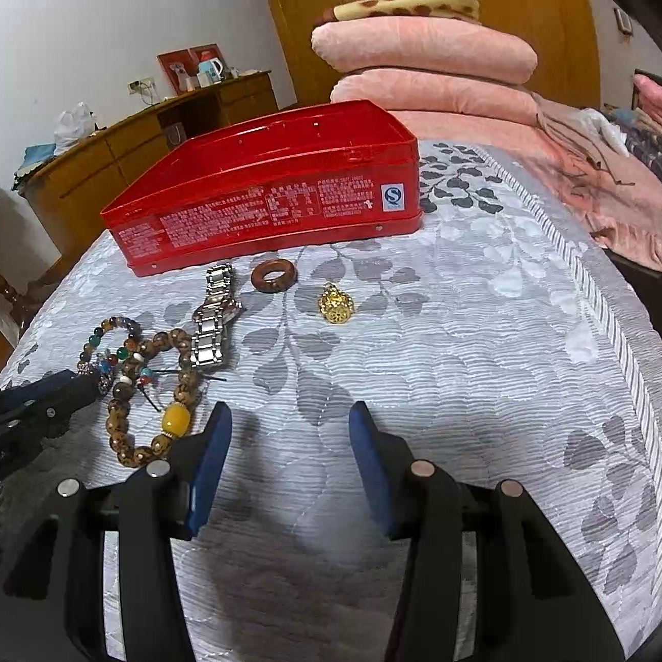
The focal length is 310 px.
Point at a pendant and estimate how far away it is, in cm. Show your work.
Position in the image: (335, 306)
Edge pixels: (324, 318), (345, 292)
Size in the image = sqrt((345 - 324)^2 + (318 - 292)^2) = 33 px
Actual size: about 1.9 cm
Depth = focal length * actual size / size in the image = 310 * 1.9 / 33 = 17.8 cm
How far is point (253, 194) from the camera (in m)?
0.190
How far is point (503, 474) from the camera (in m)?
0.092
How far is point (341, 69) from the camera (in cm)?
68.8
